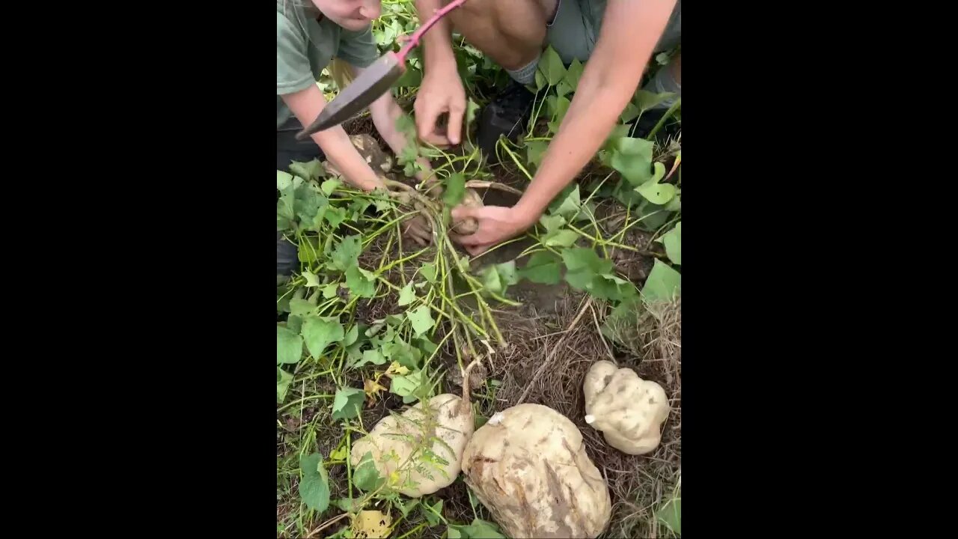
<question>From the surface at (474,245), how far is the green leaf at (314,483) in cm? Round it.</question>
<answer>The straight-line distance between the surface at (474,245) and the green leaf at (314,483) is 47 cm.</answer>
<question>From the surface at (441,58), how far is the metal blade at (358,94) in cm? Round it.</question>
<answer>The straight-line distance between the surface at (441,58) and the metal blade at (358,94) is 41 cm.</answer>
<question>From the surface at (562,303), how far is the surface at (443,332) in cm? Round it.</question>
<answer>The straight-line distance between the surface at (562,303) and the surface at (443,332) is 21 cm.</answer>
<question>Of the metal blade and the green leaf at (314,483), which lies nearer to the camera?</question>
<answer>For the metal blade versus the green leaf at (314,483), closer to the camera is the metal blade.</answer>
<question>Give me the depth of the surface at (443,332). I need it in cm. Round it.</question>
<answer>The z-distance from the camera to the surface at (443,332) is 103 cm.</answer>
